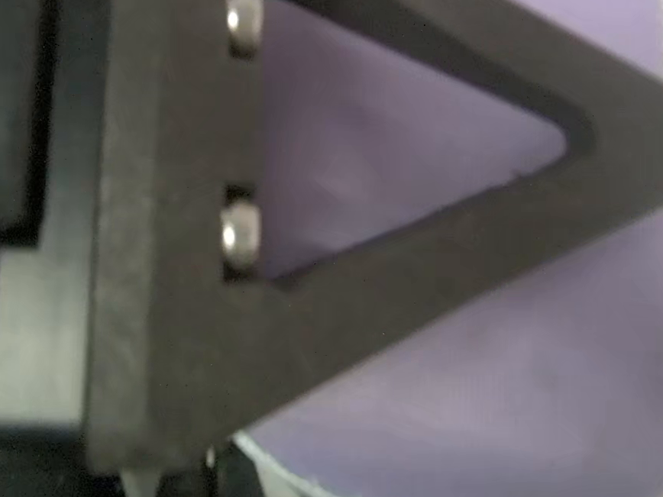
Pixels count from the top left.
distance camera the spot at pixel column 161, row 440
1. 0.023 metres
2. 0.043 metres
2. 0.043 metres
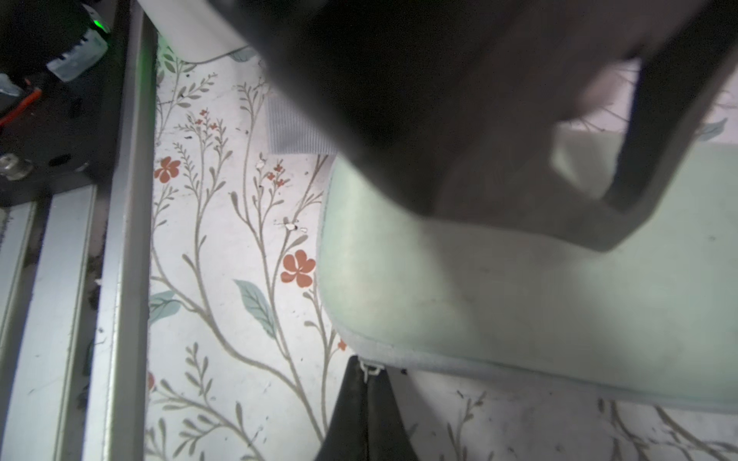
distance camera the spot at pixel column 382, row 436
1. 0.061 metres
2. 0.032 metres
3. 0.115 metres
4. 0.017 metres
1. 0.061 metres
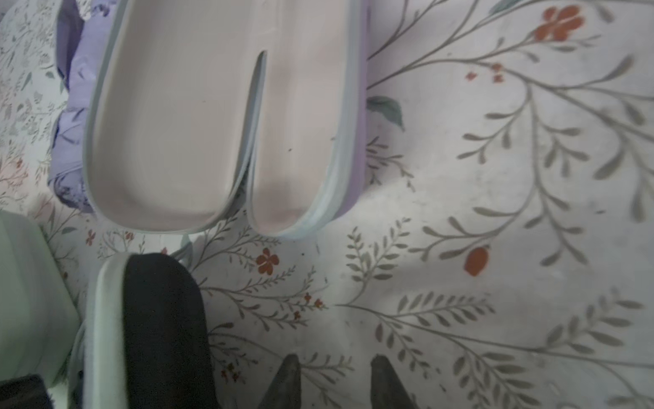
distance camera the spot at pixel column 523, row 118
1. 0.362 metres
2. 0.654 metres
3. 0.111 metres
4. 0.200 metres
3. 0.111 metres
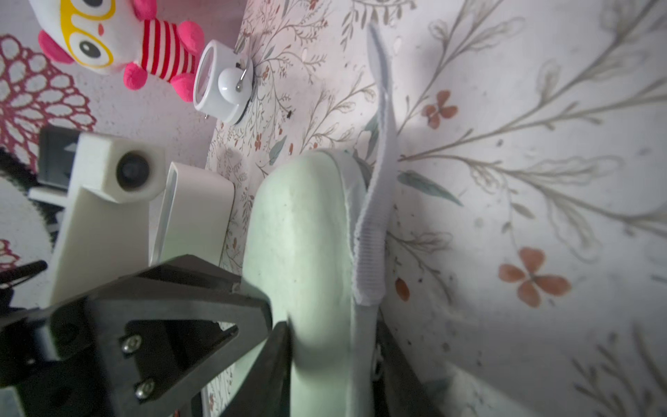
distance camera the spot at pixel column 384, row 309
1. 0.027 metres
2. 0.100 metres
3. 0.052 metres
2. 0.100 metres
